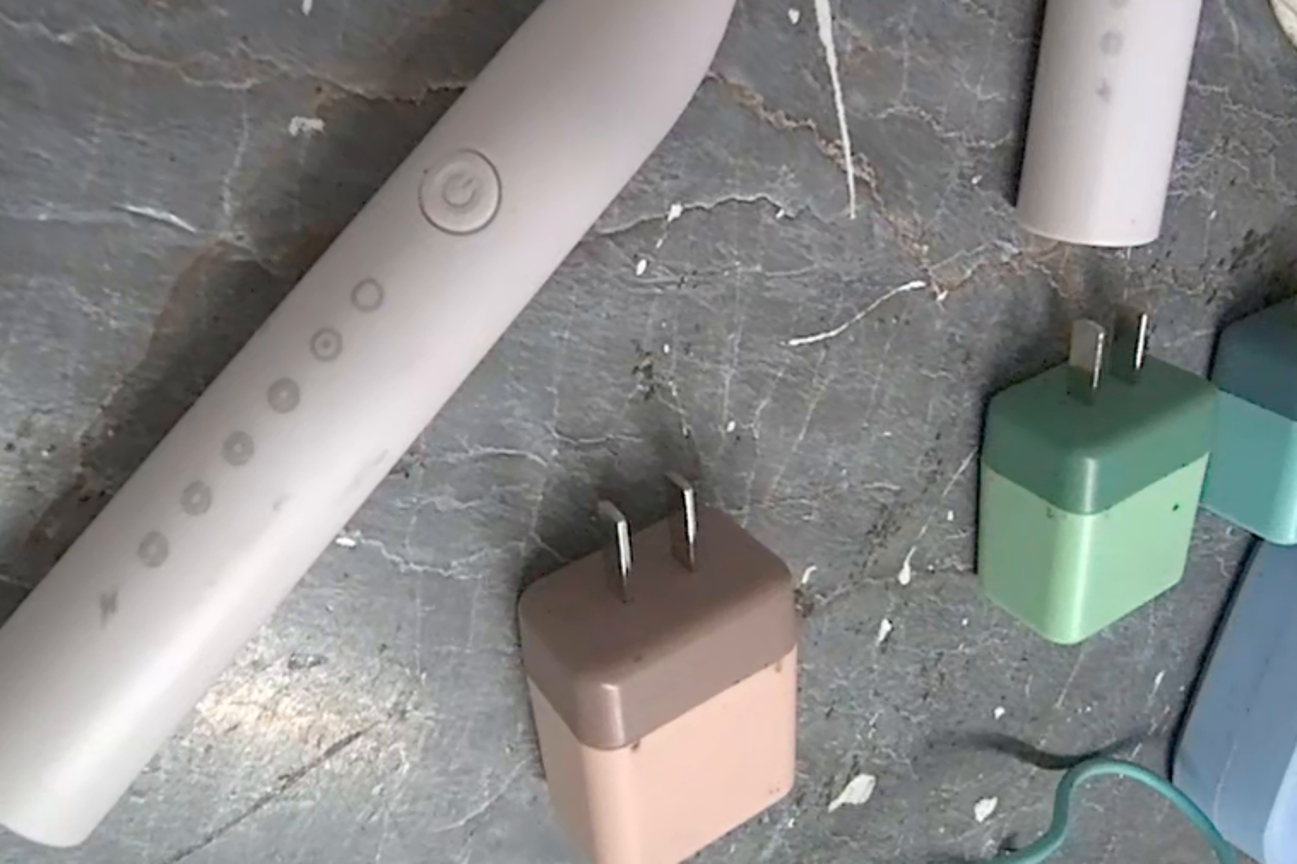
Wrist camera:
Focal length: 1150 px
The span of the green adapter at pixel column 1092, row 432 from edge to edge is 4.4 cm.
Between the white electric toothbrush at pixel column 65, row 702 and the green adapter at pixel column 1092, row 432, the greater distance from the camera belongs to the green adapter.
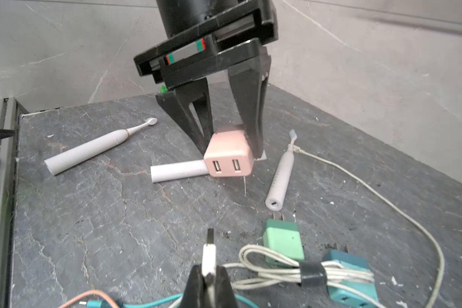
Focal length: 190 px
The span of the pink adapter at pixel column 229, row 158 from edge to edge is 3.9 cm.
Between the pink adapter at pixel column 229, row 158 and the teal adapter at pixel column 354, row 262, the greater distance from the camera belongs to the teal adapter.
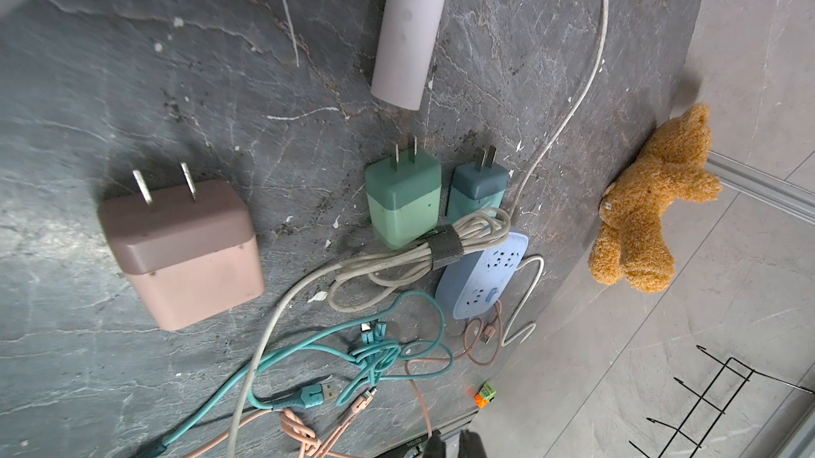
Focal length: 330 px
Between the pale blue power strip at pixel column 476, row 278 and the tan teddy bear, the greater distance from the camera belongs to the tan teddy bear.
